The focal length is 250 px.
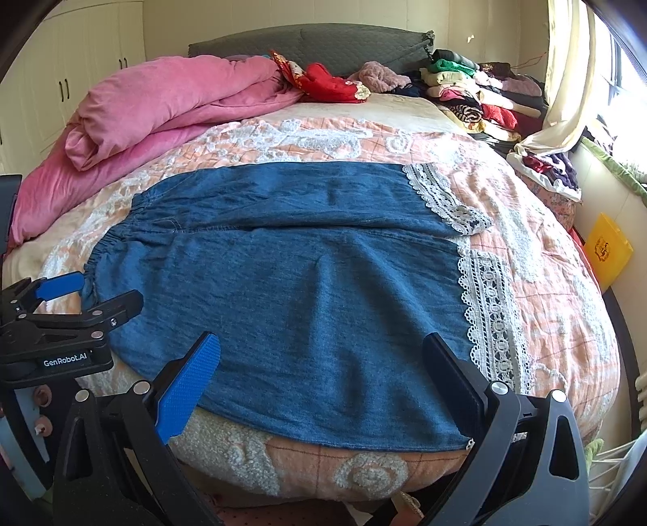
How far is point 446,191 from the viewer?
0.35m

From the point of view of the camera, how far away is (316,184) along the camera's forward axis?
1.121ft

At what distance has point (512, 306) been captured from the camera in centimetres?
19.4

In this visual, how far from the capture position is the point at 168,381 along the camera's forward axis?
0.221 feet

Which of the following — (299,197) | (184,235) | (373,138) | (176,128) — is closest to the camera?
(184,235)

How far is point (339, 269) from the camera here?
228 mm

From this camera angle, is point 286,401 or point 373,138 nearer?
point 286,401

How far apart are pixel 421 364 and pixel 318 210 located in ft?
0.63

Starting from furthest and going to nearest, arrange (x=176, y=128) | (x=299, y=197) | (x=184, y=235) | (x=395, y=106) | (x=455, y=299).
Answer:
(x=395, y=106)
(x=176, y=128)
(x=299, y=197)
(x=184, y=235)
(x=455, y=299)

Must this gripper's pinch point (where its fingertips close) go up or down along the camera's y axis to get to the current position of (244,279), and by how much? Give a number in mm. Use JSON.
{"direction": "up", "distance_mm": 24}

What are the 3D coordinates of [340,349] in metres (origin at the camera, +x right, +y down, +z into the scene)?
(0.015, 0.063, 0.182)

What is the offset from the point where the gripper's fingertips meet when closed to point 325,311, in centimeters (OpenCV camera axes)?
(0.2, 0.1, 7.2)

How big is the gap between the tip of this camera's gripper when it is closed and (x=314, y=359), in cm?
5.8

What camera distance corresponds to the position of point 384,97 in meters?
1.15

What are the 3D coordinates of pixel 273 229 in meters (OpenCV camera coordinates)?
(-0.052, -0.039, 0.264)

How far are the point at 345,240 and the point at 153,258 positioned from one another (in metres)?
0.22

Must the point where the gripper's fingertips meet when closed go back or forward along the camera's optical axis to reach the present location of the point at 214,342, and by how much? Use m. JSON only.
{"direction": "back", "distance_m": 0.027}

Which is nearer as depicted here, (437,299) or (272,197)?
(437,299)

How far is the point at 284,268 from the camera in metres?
0.23

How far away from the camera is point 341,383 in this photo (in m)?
0.17

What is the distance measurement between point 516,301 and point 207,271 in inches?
12.82

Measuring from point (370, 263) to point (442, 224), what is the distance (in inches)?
4.72

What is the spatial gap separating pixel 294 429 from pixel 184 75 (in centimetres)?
76.2

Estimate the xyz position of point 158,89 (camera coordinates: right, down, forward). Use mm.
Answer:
(-391, -426, 385)

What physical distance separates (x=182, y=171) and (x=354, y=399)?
1.546 ft

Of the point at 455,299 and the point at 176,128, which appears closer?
the point at 455,299

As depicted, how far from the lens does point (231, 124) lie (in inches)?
25.04
